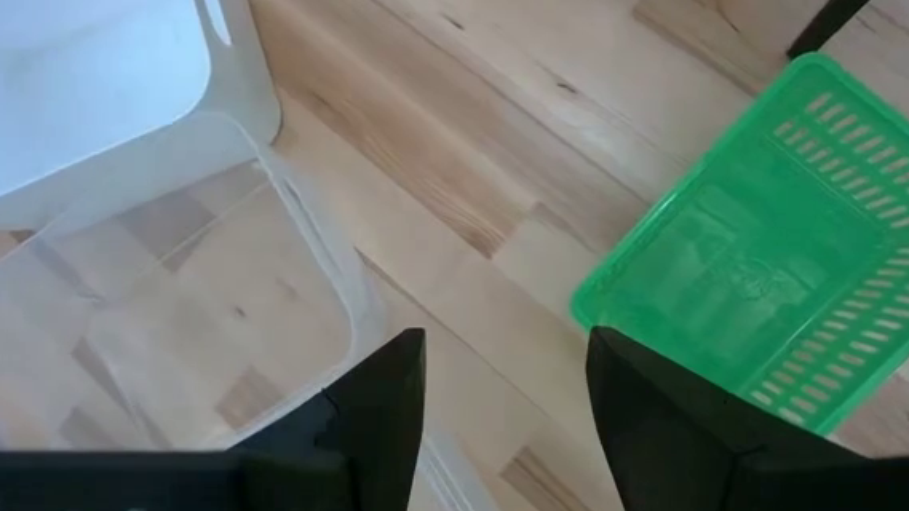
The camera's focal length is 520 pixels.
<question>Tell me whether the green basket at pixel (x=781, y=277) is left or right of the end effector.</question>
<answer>Right for the green basket at pixel (x=781, y=277).</answer>
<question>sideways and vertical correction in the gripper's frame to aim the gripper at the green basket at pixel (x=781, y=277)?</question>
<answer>Move 15.4 cm right and 4.5 cm down.</answer>
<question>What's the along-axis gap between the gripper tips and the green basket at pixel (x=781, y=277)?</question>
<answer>15.3 cm.</answer>
